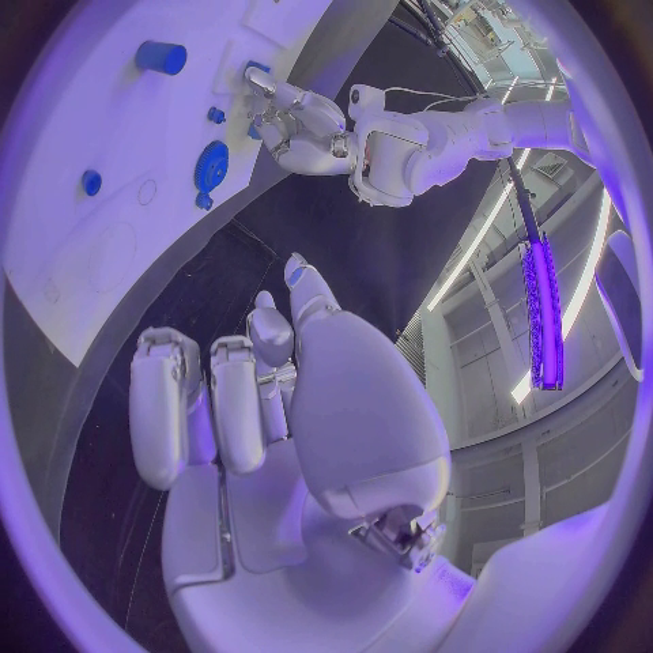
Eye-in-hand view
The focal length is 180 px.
Relative to the camera, the point at x=429, y=264 sits at a depth of 1143 millimeters.
Between the point at x=468, y=426 and the point at x=203, y=218, the nearer to the camera turns out to be the point at x=203, y=218.
The estimated depth of the point at x=411, y=256 from the camera is 1112 millimeters.
Seen from the camera, the point at x=255, y=170 lies at a depth of 336 millimeters.
